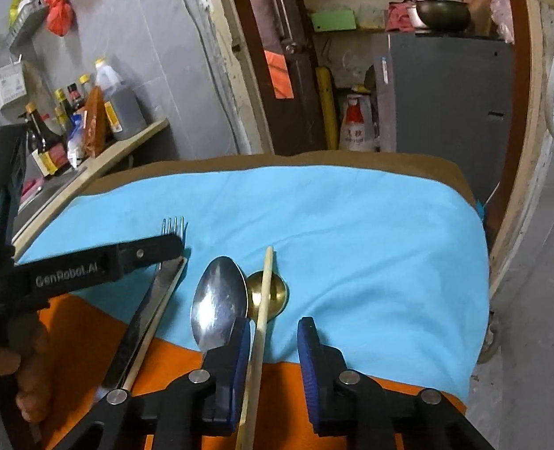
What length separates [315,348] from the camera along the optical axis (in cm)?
9.0

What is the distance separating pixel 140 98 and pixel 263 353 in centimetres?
77.4

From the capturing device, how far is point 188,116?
65.5 centimetres

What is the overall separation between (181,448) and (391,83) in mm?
995

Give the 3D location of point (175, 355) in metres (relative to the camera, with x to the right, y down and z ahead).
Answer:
(-0.059, 0.074, 0.137)

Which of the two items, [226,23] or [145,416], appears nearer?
[145,416]

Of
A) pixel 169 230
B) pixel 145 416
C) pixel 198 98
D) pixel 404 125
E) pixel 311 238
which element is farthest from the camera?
pixel 404 125

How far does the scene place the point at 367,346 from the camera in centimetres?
11.8

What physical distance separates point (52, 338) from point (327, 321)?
223 mm

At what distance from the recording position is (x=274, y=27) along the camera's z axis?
3.599ft

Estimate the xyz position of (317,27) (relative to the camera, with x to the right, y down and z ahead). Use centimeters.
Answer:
(24.2, -118.5, 128.9)

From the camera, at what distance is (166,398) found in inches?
2.40

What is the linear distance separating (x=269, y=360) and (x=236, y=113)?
2.019 feet

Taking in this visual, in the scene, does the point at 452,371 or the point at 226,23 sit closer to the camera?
the point at 452,371

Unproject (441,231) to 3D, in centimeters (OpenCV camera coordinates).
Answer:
(10.4, 0.1, 14.9)

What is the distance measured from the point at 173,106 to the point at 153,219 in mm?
549

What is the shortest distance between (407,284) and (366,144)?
1.498m

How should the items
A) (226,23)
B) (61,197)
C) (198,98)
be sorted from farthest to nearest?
1. (198,98)
2. (226,23)
3. (61,197)

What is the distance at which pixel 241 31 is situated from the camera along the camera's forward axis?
0.521 m

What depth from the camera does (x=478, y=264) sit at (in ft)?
0.470

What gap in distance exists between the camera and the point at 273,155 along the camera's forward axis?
0.252 m

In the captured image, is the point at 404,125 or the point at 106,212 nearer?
the point at 106,212

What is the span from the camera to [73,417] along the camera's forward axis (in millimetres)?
103
